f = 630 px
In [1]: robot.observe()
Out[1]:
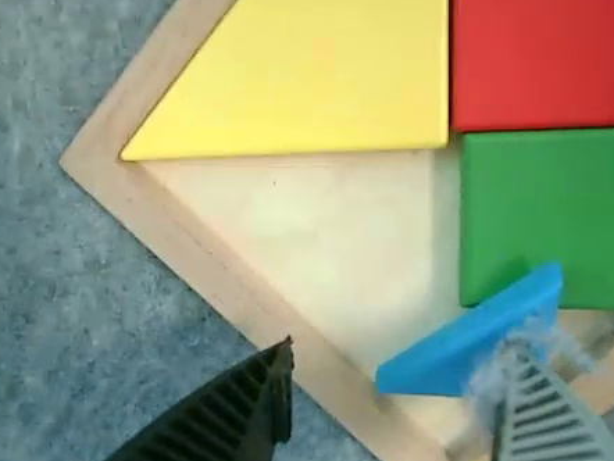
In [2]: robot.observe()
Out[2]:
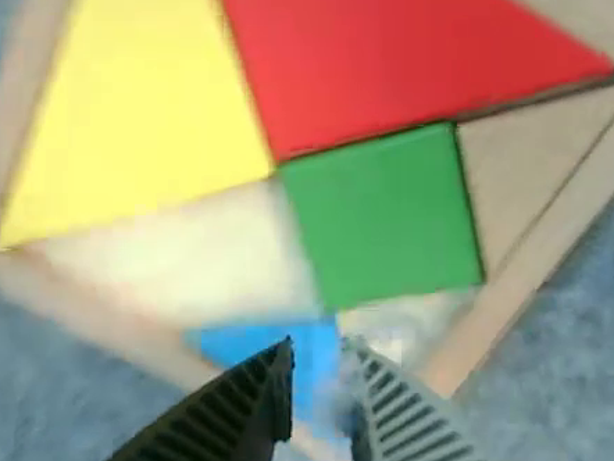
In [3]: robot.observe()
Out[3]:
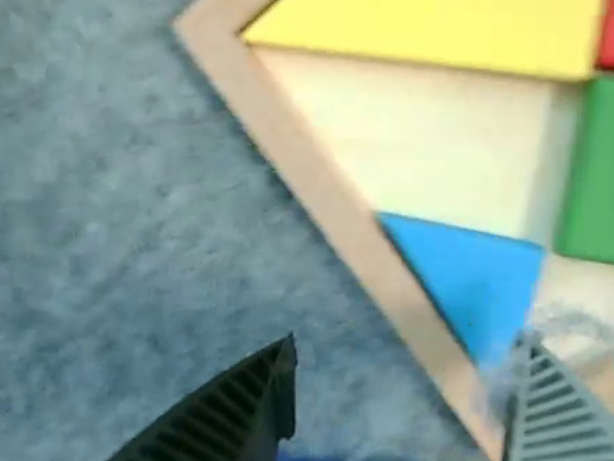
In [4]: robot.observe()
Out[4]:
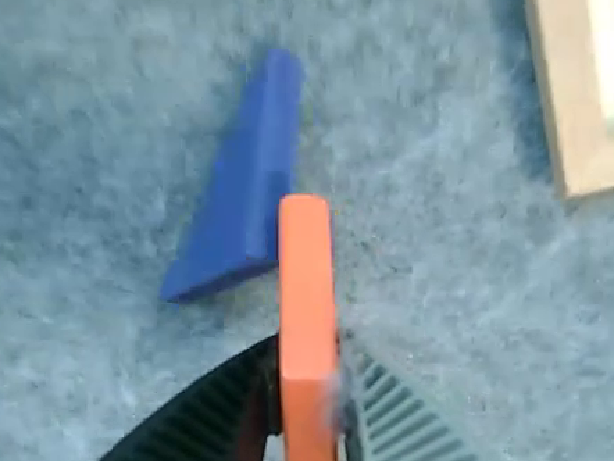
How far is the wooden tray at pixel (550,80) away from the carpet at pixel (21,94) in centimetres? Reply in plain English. The distance of the wooden tray at pixel (550,80) from the carpet at pixel (21,94) is about 11.3 centimetres.
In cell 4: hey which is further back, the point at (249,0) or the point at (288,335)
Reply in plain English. When the point at (249,0) and the point at (288,335) are compared by camera distance, the farther is the point at (249,0).
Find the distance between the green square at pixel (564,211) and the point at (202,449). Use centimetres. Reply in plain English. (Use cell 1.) As the crow flies, the green square at pixel (564,211) to the point at (202,449) is 7.9 centimetres.
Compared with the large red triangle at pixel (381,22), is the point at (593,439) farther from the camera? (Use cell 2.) Yes
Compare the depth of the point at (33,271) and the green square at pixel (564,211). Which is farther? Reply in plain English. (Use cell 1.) Measured from the camera, the farther of the point at (33,271) and the green square at pixel (564,211) is the point at (33,271).
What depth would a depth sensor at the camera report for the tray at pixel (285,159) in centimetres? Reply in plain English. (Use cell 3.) The tray at pixel (285,159) appears at a camera distance of 13.6 centimetres.
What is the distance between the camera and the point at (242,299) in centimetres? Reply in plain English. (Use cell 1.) The point at (242,299) sits 13.7 centimetres from the camera.
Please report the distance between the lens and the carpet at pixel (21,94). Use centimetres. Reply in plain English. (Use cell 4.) The z-distance from the camera to the carpet at pixel (21,94) is 14.3 centimetres.
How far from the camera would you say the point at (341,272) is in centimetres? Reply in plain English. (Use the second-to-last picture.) Relative to the camera, the point at (341,272) sits at a depth of 14.7 centimetres.
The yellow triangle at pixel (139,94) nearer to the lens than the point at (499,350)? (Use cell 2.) Yes
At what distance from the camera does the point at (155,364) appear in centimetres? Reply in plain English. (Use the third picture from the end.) The distance between the lens and the point at (155,364) is 15.2 centimetres.
